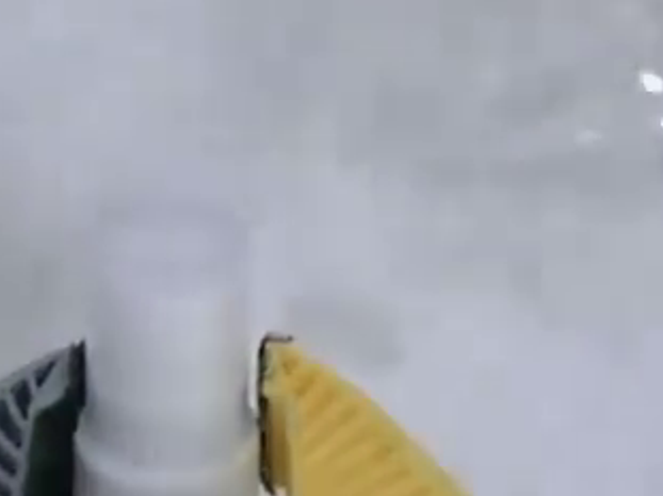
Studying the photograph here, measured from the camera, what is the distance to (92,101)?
17.7 cm

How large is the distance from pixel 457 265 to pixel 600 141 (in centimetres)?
3.2

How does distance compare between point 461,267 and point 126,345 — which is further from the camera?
point 461,267

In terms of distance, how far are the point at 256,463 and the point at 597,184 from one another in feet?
0.277

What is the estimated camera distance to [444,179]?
176 millimetres

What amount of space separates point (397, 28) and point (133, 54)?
0.049 metres

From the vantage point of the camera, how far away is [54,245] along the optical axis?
0.179 meters

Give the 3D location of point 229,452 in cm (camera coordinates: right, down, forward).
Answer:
(-1.3, 2.6, 12.0)

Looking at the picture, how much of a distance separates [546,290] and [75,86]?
0.094m

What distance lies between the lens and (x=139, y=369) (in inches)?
4.51

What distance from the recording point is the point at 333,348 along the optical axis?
17.8cm

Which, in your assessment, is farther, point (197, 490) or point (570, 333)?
point (570, 333)

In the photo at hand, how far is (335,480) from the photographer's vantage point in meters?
0.106

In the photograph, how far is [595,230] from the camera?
0.575ft

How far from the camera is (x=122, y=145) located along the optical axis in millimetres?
177

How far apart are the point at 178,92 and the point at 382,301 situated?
0.054m

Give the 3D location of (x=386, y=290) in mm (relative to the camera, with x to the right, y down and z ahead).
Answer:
(10, 8, 177)

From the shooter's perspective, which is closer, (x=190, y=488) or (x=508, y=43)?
(x=190, y=488)

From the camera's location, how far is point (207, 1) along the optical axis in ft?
0.573

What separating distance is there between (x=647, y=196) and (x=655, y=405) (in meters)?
0.036

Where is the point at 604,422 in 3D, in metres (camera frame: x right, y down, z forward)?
(0.047, 0.030, 0.177)
